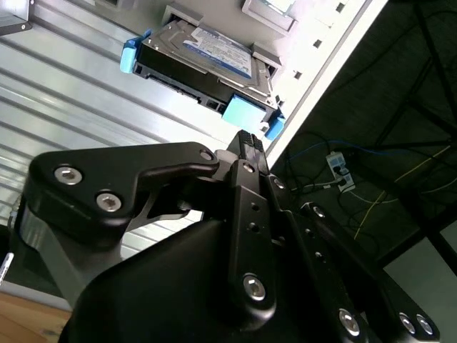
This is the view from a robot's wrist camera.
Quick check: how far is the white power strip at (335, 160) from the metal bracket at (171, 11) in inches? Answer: 48.0
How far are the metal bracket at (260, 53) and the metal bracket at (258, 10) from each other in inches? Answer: 1.7
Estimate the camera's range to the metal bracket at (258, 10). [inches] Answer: 11.3
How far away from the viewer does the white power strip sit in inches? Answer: 52.8
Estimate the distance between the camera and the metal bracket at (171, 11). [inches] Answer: 10.5
